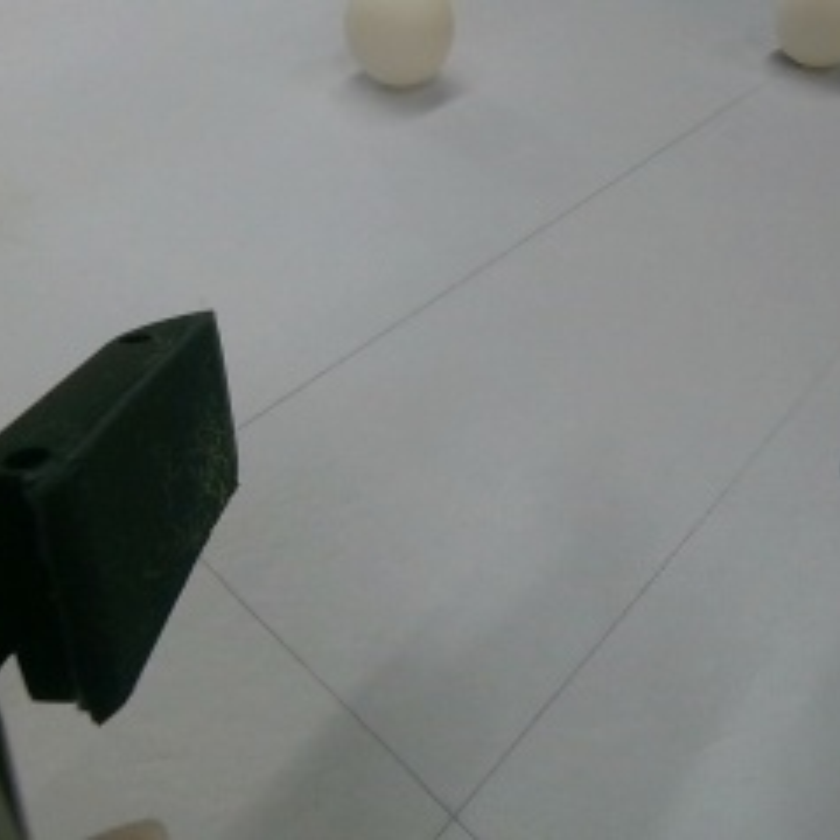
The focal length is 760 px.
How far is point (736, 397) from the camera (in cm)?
19.0
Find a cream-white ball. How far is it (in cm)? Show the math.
Pixel: (393, 57)
Opposite edges: (348, 43), (449, 43)
Size in the image = 449 − 348 = 101 px
Actual size ≈ 3.6 cm
Depth = focal length × actual size / size in the image = 760 × 3.6 / 101 = 27.1 cm
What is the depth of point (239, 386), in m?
0.178
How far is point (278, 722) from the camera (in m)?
0.128
